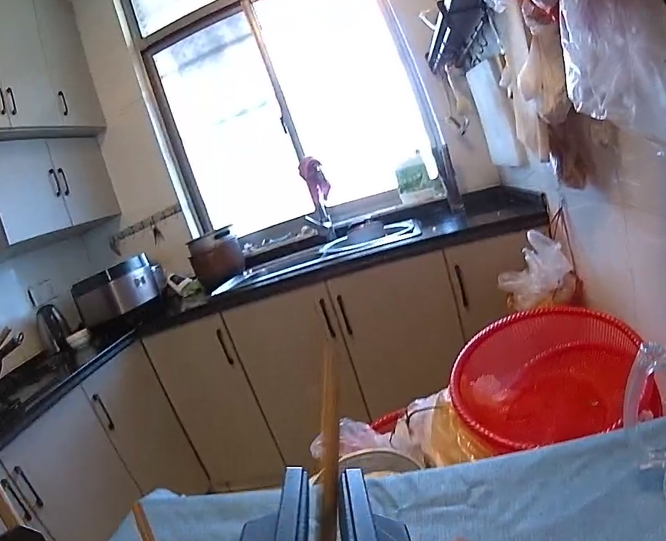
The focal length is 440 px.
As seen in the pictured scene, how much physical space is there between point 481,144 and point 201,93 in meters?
1.259

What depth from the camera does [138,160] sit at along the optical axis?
1.902m

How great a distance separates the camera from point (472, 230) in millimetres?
1235

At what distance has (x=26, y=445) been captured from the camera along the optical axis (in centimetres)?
86.7

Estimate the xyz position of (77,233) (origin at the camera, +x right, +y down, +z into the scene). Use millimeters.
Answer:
(-1198, -233, 1848)

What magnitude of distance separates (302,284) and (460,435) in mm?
810

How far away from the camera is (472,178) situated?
1672 millimetres

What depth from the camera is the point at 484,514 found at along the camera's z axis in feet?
1.043

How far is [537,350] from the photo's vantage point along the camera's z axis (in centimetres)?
76.0

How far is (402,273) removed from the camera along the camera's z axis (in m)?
1.292

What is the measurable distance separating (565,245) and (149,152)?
68.38 inches

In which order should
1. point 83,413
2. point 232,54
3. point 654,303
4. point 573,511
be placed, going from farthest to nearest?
point 232,54, point 83,413, point 654,303, point 573,511

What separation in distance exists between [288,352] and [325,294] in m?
0.233

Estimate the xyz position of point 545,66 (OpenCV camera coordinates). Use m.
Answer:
(0.369, -0.381, 0.660)

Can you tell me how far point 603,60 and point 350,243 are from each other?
113.0cm

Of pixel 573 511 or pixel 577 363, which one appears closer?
pixel 573 511

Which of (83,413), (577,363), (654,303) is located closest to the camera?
(654,303)

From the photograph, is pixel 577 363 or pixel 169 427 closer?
pixel 577 363

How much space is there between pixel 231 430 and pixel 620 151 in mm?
1486

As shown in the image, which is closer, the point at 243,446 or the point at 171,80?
the point at 243,446

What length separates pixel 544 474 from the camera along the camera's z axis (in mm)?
340

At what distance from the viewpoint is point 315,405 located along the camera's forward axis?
1.436 meters

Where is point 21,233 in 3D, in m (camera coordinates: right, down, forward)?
(-1.120, -0.197, 1.325)
